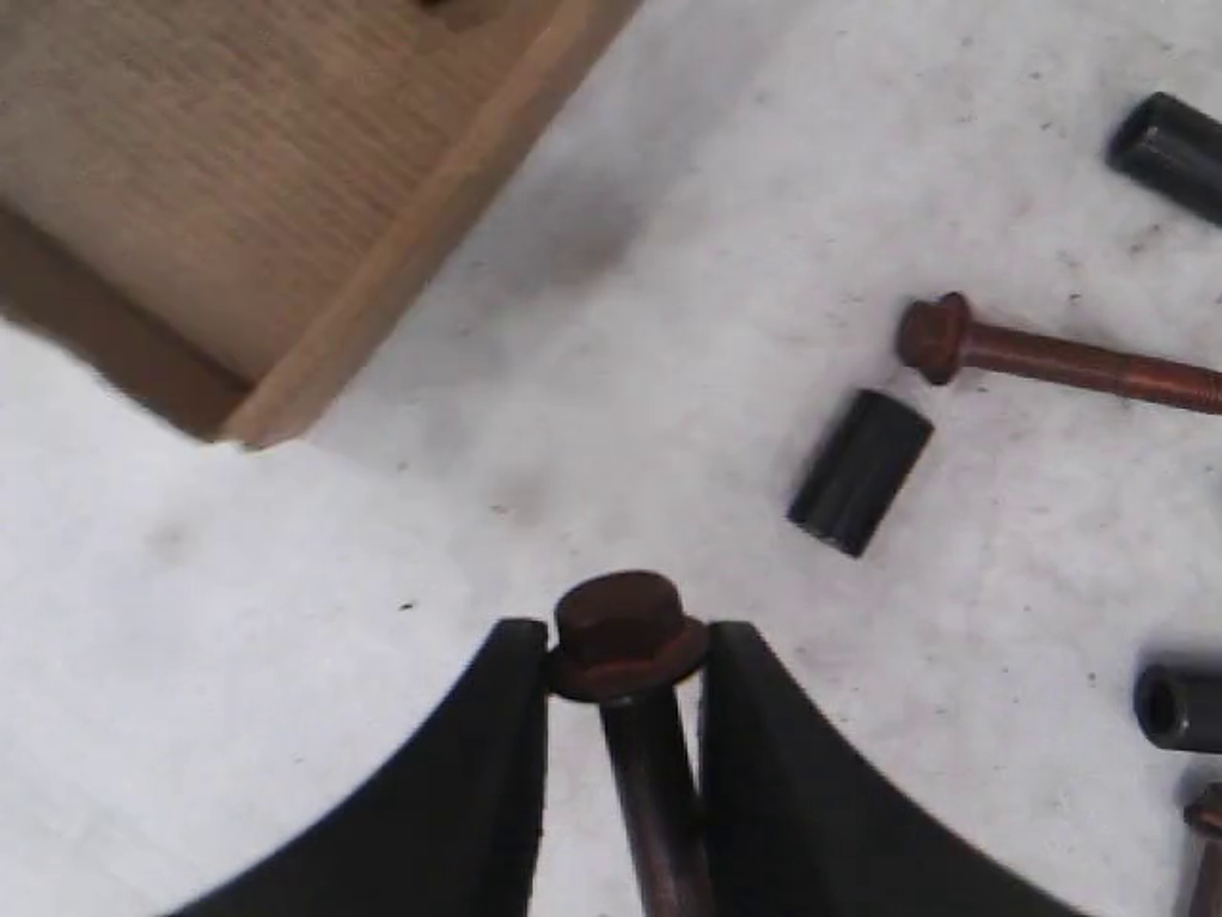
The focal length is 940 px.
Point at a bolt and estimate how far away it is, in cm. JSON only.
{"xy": [940, 342], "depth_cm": 19.4}
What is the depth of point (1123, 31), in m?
0.21
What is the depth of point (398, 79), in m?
0.20
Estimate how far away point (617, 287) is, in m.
0.21
